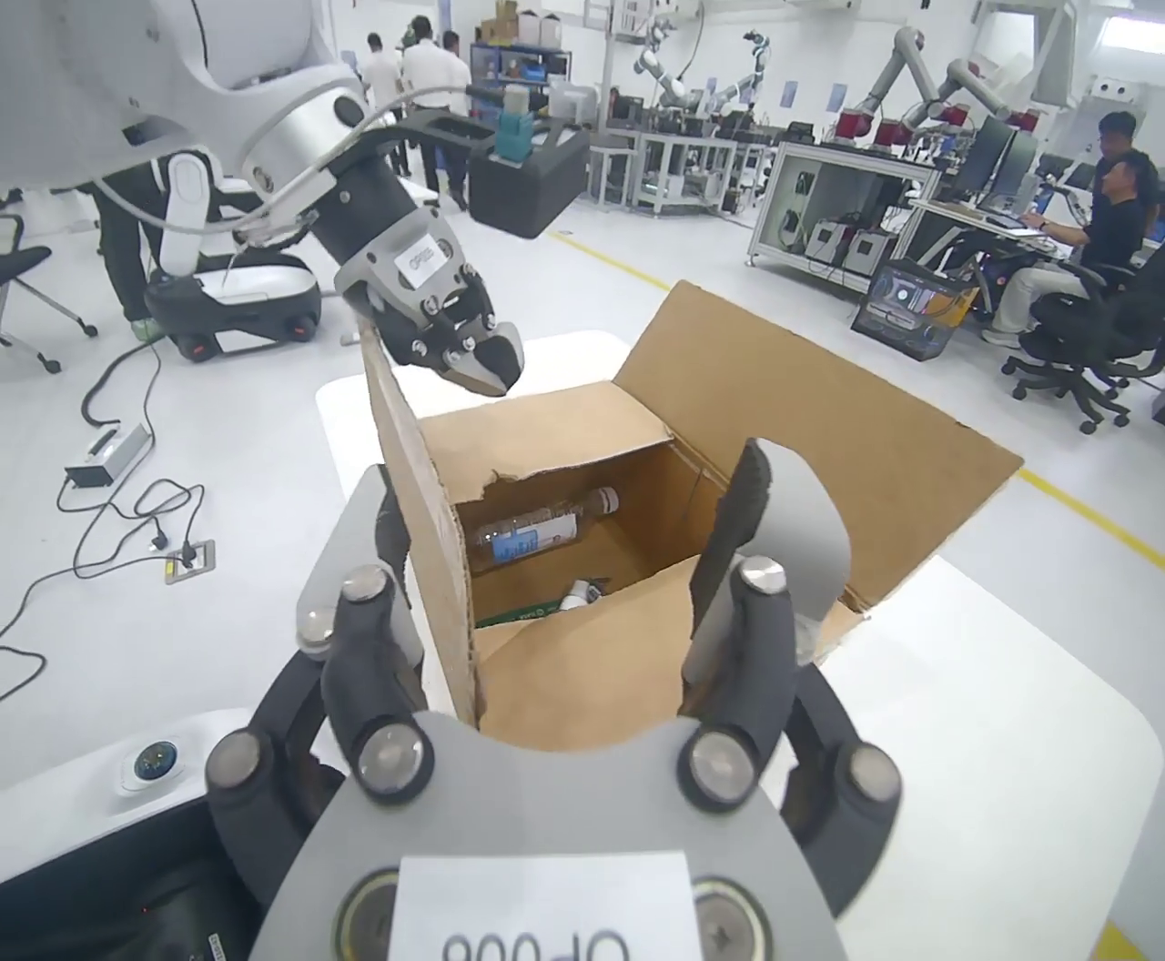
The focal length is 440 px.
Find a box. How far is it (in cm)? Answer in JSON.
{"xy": [912, 308], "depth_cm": 226.6}
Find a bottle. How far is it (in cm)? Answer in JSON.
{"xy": [511, 539], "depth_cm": 44.0}
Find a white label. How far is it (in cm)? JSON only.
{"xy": [596, 905], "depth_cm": 4.4}
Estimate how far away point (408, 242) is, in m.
0.24
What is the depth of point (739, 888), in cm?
4.5
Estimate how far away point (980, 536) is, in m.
1.39
